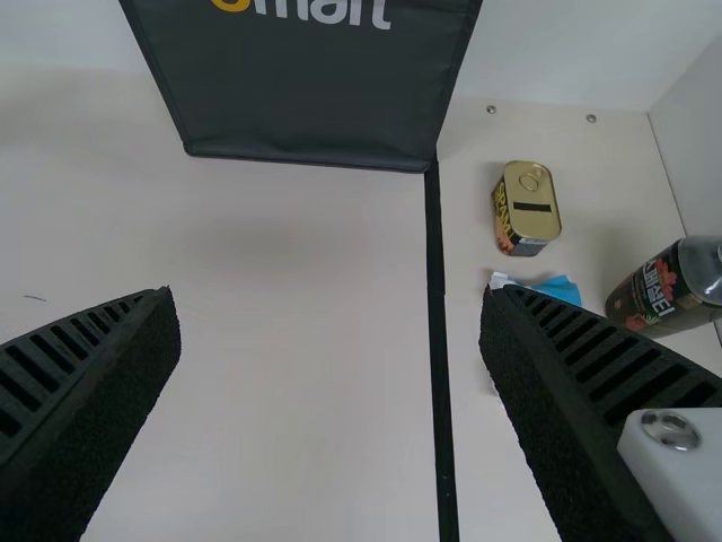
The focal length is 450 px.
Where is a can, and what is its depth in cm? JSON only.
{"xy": [522, 198], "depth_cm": 47.6}
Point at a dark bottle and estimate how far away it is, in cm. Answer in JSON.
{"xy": [670, 296], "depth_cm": 38.3}
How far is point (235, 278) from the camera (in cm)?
46.3
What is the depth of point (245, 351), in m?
0.432
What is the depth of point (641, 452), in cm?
6.0
